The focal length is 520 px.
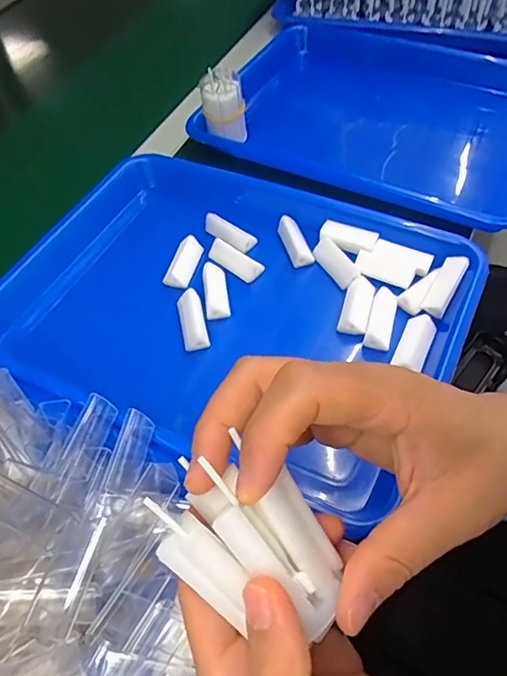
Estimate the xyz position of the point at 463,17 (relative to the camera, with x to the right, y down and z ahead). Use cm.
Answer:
(25.1, -38.2, 62.5)

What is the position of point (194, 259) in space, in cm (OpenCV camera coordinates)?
(-4.7, -6.3, 42.2)

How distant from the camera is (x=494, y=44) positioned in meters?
0.583

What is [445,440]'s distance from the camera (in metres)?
0.184

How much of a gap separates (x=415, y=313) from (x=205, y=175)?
22.7cm

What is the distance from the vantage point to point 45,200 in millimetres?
2254

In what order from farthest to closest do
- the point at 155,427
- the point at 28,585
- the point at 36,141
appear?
the point at 36,141, the point at 155,427, the point at 28,585

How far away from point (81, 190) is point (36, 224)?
0.259 meters

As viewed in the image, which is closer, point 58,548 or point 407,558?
point 407,558

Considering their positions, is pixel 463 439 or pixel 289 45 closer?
pixel 463 439

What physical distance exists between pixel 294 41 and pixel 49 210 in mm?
1929

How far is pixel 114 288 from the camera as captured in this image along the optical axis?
0.437 metres

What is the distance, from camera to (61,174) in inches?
85.91

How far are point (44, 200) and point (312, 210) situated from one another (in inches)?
83.05

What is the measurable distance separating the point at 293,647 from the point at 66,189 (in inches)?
92.61

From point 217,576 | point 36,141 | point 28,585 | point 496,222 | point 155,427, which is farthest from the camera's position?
point 36,141

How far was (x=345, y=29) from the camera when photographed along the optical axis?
617mm

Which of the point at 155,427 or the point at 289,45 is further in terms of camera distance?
the point at 289,45

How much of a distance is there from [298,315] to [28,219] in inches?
86.18

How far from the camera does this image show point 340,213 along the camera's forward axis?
434mm

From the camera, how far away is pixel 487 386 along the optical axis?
0.644 metres

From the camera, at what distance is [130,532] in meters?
0.288

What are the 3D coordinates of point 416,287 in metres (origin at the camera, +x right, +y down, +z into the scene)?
(0.123, -0.038, 0.395)
